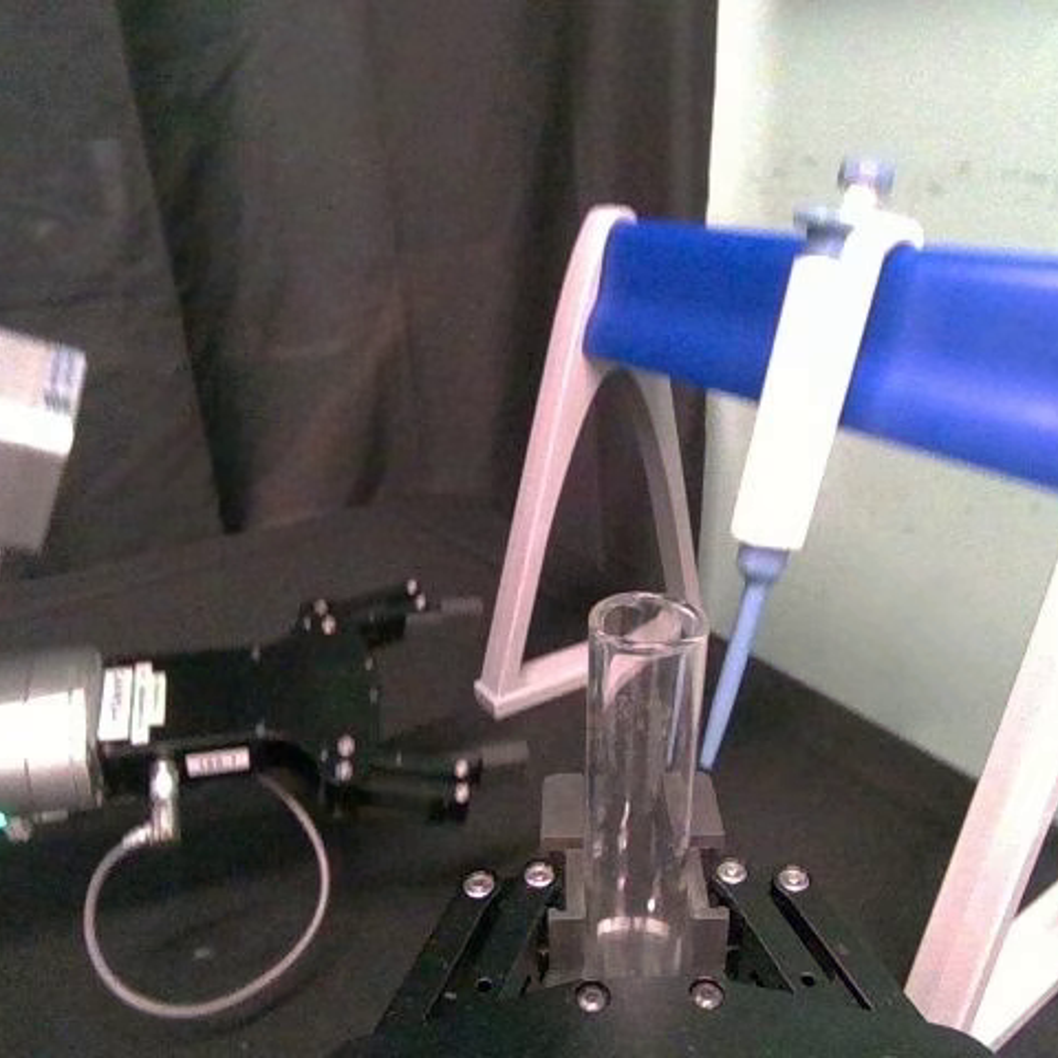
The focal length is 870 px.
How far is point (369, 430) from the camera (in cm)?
76.8
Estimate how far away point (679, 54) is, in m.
0.744
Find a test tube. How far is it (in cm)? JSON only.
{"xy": [646, 942], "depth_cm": 14.0}
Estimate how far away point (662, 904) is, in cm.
14.0
